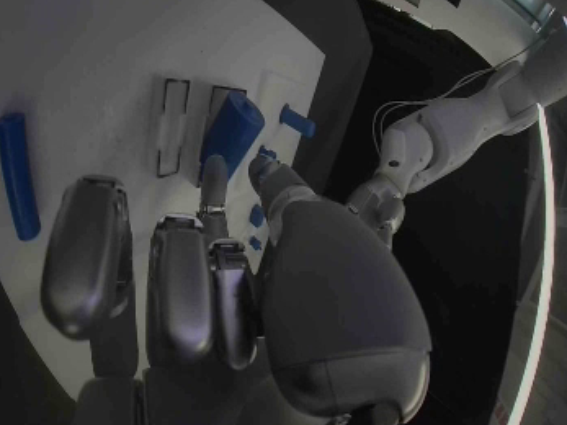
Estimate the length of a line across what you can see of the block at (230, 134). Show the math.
Physical size ≈ 3.0 cm
Endpoints: (212, 124), (249, 145)
Apparent size = √((249 − 212)² + (145 − 124)²) = 43 px
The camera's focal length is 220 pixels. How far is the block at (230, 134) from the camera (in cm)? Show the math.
Depth = focal length × physical size ÷ apparent size = 220 × 3.0 ÷ 43 = 15.3 cm
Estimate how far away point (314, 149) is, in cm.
44.9
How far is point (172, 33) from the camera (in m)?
0.116
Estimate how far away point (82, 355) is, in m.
0.138
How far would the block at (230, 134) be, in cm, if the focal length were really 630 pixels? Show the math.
Depth = focal length × physical size ÷ apparent size = 630 × 3.0 ÷ 43 = 44.0 cm
